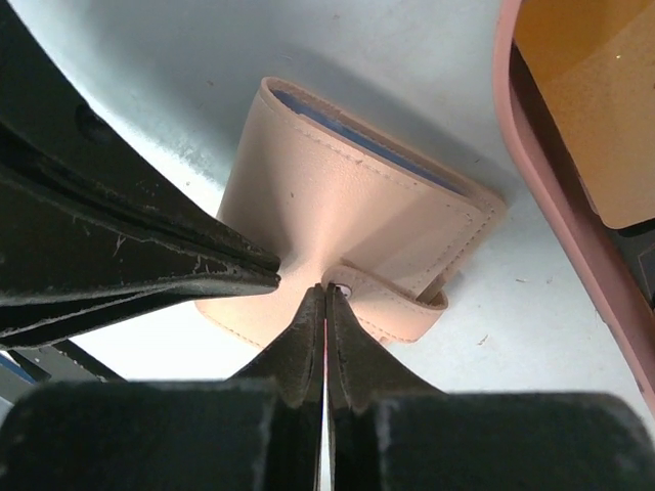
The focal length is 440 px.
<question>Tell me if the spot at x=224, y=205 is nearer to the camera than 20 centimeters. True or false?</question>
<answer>true</answer>
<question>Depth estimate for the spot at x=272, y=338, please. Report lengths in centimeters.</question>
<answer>17.9 centimeters</answer>
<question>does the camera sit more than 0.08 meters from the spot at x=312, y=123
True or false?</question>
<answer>true</answer>
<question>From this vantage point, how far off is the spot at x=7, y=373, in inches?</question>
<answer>12.0 inches</answer>
